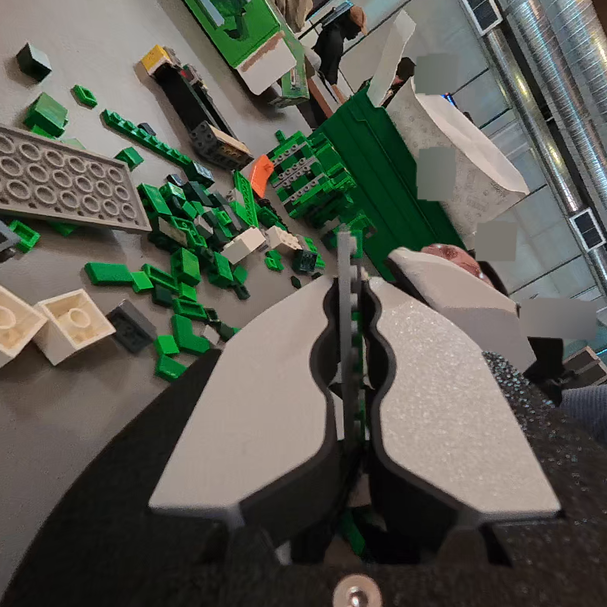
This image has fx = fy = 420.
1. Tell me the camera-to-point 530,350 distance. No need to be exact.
15 centimeters, roughly.
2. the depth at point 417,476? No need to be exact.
The camera is 7 centimeters from point 417,476.
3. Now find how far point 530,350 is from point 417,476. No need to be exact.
About 11 centimeters apart.
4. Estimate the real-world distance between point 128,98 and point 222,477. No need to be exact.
Looks like 25 centimeters.
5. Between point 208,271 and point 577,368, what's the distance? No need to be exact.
They're about 261 centimeters apart.
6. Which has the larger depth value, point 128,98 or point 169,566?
Point 128,98 sits farther back.
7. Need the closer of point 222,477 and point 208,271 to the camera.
The nearer one is point 222,477.
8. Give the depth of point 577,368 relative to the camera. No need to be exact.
I'd say 222 centimeters.
